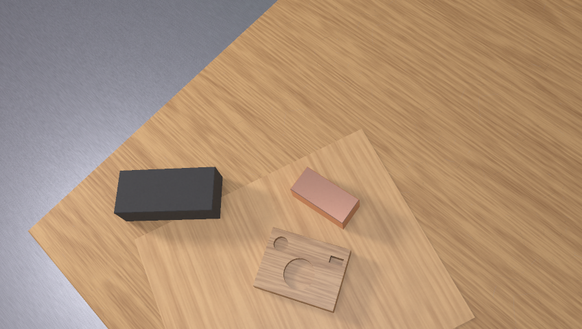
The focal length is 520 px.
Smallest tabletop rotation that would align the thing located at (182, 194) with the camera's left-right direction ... 1°
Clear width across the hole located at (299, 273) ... 4 centimeters
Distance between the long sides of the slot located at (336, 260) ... 1 centimeter
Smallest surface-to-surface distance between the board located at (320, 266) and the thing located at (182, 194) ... 8 centimeters
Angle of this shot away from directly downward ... 23°
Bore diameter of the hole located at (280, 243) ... 2 centimeters
